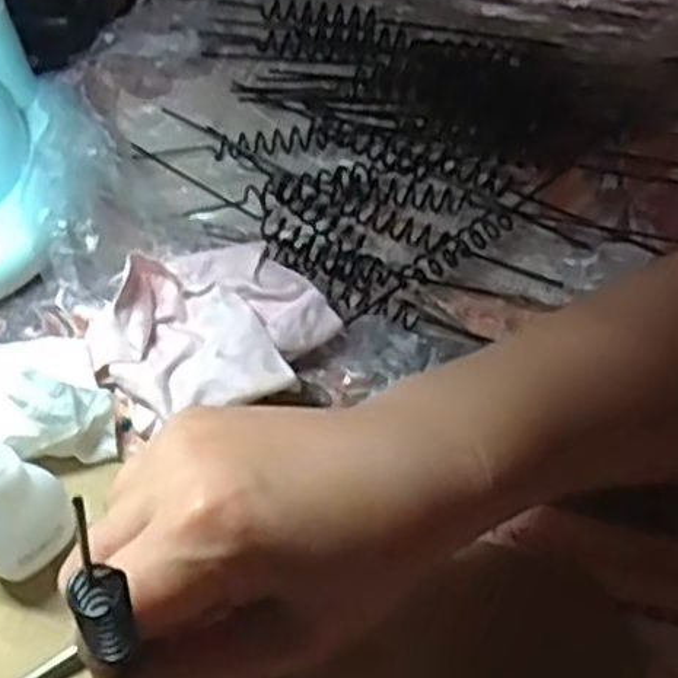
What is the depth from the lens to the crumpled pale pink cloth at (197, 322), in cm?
38.4
